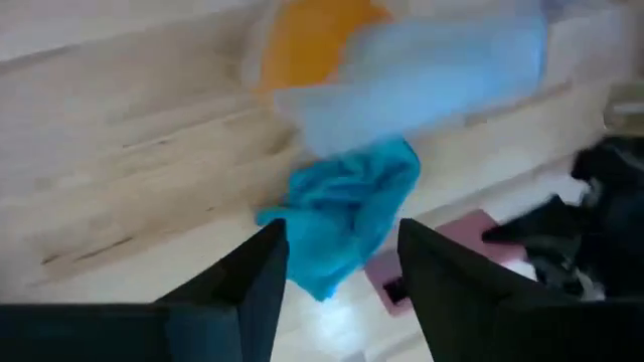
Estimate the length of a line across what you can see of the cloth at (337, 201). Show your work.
True span ≈ 11.9 cm
Edges: (299, 169), (383, 241)
Span in the image = √((383 − 299)² + (241 − 169)²) = 111 px
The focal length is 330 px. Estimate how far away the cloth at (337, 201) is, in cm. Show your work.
Depth = focal length × true span / span in the image = 330 × 11.9 / 111 = 35.4 cm
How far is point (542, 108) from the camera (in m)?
0.449
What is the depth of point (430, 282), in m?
0.083
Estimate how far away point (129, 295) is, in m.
0.337
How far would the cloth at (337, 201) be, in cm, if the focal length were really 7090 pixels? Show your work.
Depth = focal length × true span / span in the image = 7090 × 11.9 / 111 = 760.1 cm
